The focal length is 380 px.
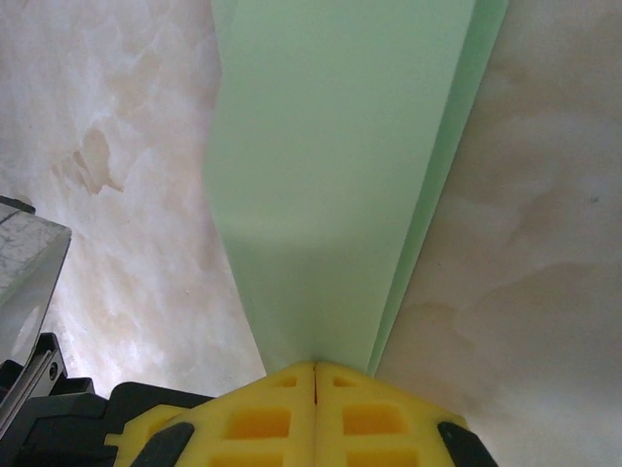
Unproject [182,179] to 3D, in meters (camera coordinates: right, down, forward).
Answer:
(-0.042, -0.019, 0.124)

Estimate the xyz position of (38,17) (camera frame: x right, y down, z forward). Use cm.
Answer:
(-11.6, -9.4, 16.1)

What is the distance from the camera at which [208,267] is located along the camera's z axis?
128 mm

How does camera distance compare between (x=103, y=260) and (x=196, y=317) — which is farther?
(x=103, y=260)

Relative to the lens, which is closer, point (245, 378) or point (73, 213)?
point (245, 378)

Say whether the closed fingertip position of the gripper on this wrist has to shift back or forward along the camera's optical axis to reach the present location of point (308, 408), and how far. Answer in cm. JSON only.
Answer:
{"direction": "back", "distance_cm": 2.5}

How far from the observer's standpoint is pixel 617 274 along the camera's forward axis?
56 mm

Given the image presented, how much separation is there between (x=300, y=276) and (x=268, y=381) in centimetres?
2.4

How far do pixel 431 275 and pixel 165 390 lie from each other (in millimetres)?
90

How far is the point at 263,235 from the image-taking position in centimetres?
9.2

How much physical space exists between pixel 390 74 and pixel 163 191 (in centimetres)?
9.4

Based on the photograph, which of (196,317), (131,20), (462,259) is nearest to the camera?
(462,259)

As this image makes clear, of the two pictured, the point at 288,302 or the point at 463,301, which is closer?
the point at 463,301

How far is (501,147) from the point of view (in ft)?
0.201

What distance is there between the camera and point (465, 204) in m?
0.068

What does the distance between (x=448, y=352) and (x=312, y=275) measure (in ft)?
0.107

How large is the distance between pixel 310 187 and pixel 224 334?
0.246 ft

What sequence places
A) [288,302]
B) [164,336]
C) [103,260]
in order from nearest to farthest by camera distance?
[288,302] < [164,336] < [103,260]

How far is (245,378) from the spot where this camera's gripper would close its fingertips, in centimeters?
4.7

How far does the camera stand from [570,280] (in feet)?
0.198

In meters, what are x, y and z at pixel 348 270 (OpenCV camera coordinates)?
(0.008, 0.007, 0.081)

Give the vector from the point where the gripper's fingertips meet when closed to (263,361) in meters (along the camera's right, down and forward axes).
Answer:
(-0.014, 0.000, 0.017)

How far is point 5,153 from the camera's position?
0.252m

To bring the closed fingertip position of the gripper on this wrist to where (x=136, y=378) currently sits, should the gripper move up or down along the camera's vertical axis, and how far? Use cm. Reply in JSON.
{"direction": "down", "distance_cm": 4.1}

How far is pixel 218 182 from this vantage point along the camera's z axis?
9.9 centimetres

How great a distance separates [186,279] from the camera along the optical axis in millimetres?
140

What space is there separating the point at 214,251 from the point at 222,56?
0.196ft
